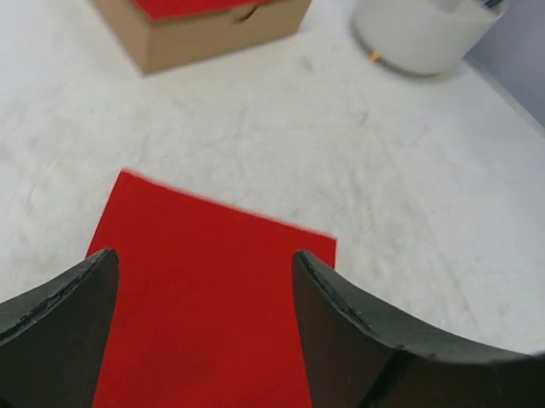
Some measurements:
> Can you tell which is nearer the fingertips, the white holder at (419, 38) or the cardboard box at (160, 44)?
The cardboard box
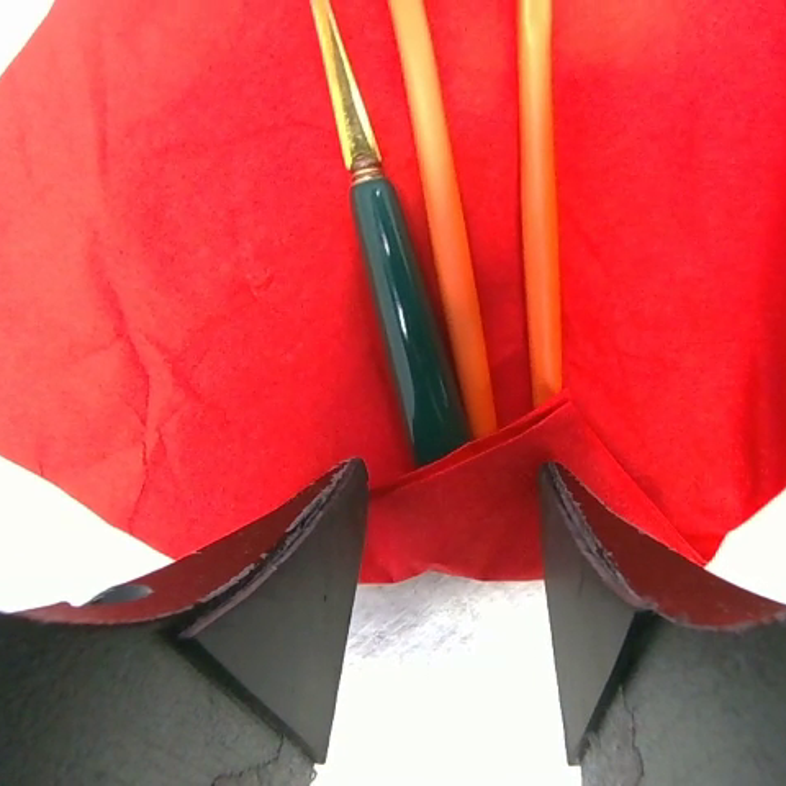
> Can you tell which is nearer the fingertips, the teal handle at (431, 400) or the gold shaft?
The teal handle
